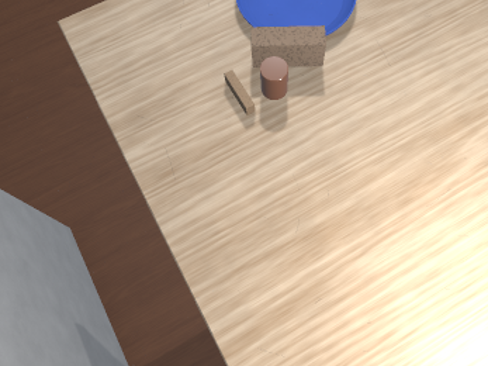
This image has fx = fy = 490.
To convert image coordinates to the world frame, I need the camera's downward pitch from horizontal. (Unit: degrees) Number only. 72
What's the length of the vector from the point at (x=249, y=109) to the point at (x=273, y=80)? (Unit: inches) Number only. 2.3
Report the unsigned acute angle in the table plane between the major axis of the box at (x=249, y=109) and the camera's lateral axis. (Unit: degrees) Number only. 61
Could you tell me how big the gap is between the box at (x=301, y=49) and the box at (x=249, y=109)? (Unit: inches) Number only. 1.3
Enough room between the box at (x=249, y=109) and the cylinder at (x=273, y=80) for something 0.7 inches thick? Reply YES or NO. YES.
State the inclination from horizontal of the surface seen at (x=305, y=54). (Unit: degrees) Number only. 90
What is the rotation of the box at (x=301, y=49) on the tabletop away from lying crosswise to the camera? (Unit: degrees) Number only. 0
